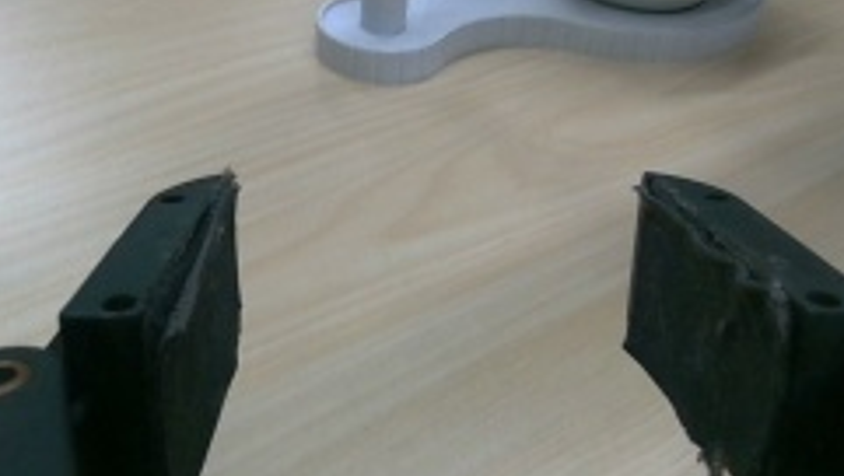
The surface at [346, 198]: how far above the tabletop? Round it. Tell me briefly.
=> Its height is 0cm.
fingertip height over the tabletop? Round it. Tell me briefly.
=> The drop is 9cm.
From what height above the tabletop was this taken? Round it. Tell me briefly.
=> The camera is at 16cm.
